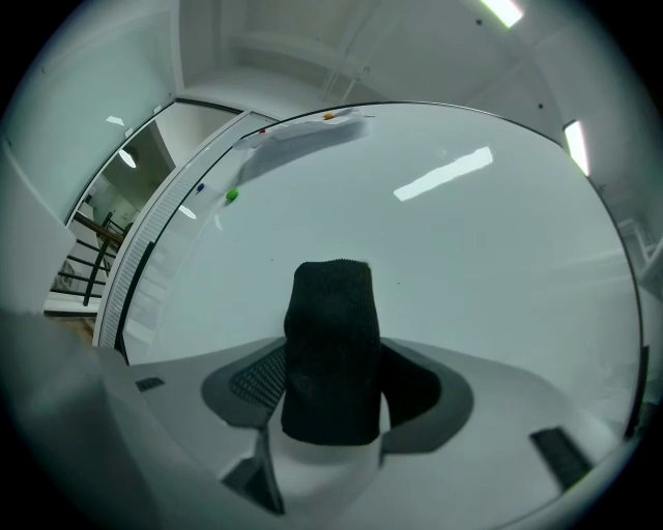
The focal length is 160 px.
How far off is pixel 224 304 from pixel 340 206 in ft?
0.53

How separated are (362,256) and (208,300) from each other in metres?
0.18

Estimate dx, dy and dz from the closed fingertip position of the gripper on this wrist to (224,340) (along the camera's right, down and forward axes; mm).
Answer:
(-97, 24, 20)

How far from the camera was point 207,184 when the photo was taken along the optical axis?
35.6cm

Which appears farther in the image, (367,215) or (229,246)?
(229,246)

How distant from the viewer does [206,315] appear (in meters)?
0.15

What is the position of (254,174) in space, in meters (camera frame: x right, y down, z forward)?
(-0.149, -0.170, 0.267)

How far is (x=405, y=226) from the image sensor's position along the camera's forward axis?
12.8 centimetres

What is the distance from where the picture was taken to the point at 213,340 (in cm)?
13.0

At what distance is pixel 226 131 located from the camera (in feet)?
2.48

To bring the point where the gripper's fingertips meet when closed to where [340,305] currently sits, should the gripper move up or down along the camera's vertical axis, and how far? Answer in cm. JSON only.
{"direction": "up", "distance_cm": 2.5}

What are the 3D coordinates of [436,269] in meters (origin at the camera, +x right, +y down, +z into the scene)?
(0.080, 0.006, 0.104)

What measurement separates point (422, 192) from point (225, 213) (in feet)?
0.94

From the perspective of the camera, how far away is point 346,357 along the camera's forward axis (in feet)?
0.28

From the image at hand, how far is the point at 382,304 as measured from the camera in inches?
4.14

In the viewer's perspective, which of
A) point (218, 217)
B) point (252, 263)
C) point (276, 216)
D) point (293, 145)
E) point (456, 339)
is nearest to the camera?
point (456, 339)

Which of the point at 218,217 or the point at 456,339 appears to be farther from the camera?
the point at 218,217

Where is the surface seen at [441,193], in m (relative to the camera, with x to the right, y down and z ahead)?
(0.113, -0.069, 0.132)

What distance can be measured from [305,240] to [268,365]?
11.0 centimetres

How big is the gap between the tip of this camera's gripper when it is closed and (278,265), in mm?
77

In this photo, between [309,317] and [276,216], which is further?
[276,216]

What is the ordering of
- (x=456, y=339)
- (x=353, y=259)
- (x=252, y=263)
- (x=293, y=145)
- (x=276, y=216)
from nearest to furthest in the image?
1. (x=456, y=339)
2. (x=353, y=259)
3. (x=252, y=263)
4. (x=276, y=216)
5. (x=293, y=145)

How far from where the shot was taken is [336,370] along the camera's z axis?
0.273 ft

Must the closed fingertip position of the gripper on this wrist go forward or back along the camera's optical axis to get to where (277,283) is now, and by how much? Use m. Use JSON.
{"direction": "forward", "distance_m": 0.032}

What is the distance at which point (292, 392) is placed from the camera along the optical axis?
0.08 meters

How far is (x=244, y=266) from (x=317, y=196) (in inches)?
4.56

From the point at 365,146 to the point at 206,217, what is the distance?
0.31m
